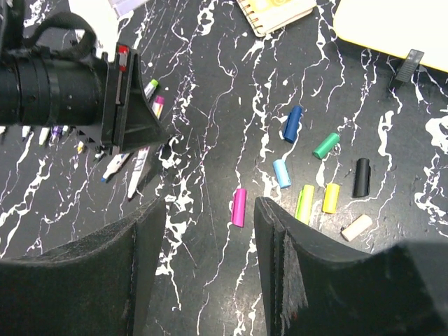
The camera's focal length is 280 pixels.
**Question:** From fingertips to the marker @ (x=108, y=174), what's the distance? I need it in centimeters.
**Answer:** 24.7 centimeters

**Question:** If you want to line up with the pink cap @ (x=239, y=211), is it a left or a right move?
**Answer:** Right

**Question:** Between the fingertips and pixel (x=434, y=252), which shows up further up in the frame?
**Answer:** The fingertips

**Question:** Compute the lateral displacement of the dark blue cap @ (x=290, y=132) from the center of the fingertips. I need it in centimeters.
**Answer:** 8.4 centimeters to the right

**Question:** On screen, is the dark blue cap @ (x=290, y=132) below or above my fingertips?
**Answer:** Above

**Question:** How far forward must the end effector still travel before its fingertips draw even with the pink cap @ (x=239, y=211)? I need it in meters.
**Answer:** 0.076 meters

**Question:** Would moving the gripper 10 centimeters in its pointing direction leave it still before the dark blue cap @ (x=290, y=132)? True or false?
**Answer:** True

